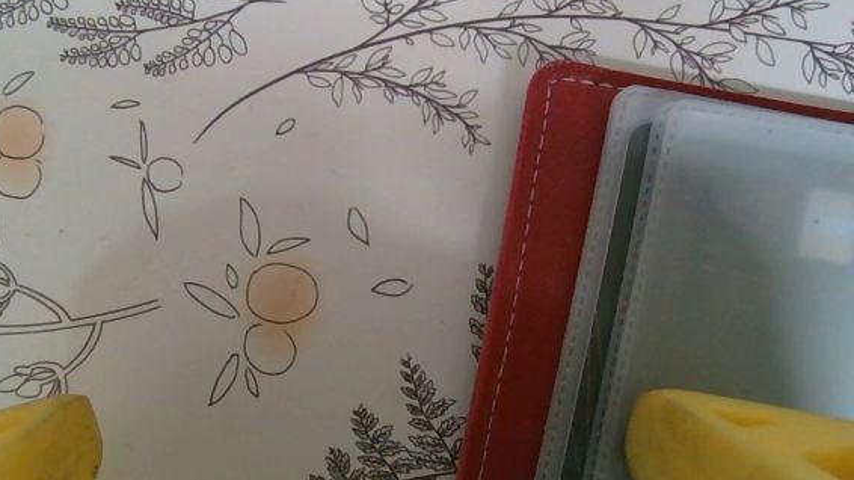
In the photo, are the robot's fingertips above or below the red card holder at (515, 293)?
Below
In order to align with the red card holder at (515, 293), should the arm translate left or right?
Right
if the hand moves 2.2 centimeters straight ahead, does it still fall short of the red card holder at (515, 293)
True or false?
False
